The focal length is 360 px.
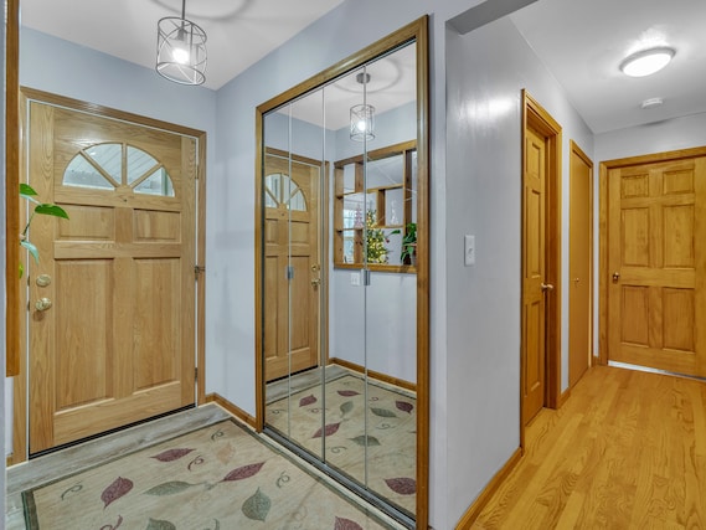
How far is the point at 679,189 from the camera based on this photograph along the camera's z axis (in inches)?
136

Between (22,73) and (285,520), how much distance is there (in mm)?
2723

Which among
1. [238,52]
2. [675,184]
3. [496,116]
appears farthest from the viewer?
[675,184]

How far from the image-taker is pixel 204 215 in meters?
2.77

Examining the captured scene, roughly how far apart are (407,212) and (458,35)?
0.77 m

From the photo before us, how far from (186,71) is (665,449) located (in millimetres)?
3956

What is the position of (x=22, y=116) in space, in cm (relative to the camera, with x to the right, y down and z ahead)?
(-184, -83, 206)

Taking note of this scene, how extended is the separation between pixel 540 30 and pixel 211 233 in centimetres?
254

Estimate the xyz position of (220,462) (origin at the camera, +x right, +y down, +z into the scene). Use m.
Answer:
(-0.74, 1.11, 2.05)

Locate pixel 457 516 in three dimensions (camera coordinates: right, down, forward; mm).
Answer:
(443, 1070, 1537)

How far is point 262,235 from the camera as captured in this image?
2379 mm

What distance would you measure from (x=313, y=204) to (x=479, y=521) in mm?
1781

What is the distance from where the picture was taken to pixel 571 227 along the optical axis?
9.95 ft

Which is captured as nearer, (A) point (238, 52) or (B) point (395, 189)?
(B) point (395, 189)

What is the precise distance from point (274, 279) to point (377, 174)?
3.30 ft

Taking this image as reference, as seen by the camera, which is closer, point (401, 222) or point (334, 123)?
point (401, 222)

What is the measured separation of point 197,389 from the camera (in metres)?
2.77

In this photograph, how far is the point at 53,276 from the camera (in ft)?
7.20

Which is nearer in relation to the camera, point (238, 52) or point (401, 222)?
point (401, 222)

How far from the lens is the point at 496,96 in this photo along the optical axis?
6.06 ft

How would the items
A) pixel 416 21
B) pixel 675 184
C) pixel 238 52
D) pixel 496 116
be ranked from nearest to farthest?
pixel 416 21, pixel 496 116, pixel 238 52, pixel 675 184

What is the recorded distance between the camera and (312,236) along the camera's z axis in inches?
84.3

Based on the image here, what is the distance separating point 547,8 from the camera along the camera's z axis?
1869 millimetres
